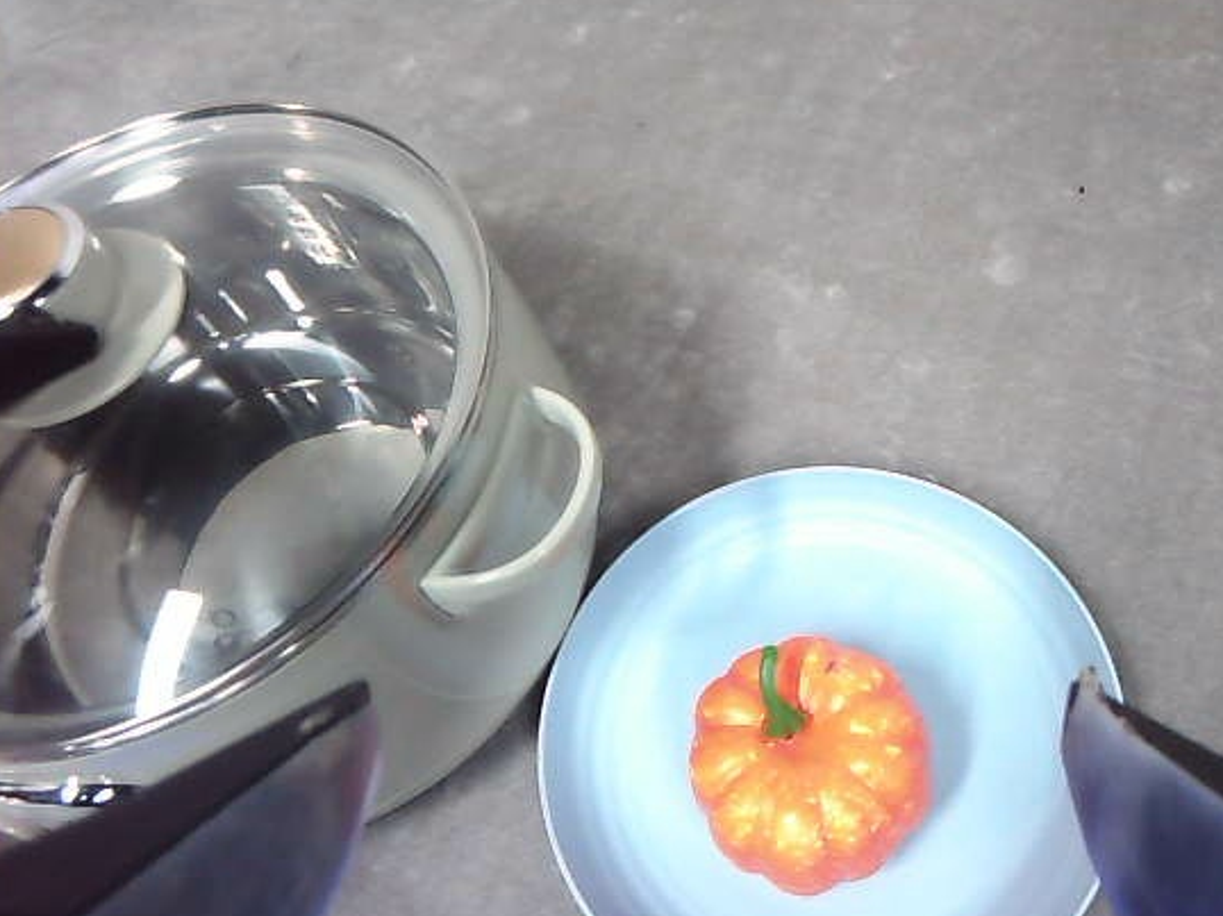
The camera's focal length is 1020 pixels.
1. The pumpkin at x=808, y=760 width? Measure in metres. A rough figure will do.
Roughly 0.07 m.
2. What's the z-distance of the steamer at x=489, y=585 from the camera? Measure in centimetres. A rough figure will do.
Roughly 29 cm from the viewpoint.
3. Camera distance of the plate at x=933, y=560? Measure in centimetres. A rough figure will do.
I'd say 39 cm.
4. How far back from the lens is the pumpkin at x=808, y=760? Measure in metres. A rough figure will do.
The depth is 0.31 m.
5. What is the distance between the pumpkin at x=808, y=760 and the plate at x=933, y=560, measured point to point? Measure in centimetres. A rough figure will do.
Around 11 cm, point to point.
